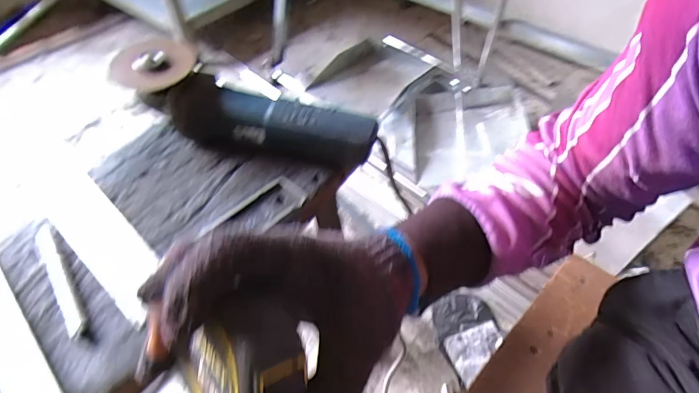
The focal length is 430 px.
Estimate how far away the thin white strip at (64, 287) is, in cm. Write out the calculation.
Endpoints: (40, 226), (82, 335)
Physical size ≈ 10.7 cm
Apparent size = √((82 − 40)² + (335 − 226)²) = 117 px
Distance = focal length × physical size ÷ apparent size = 430 × 10.7 ÷ 117 = 39.3 cm
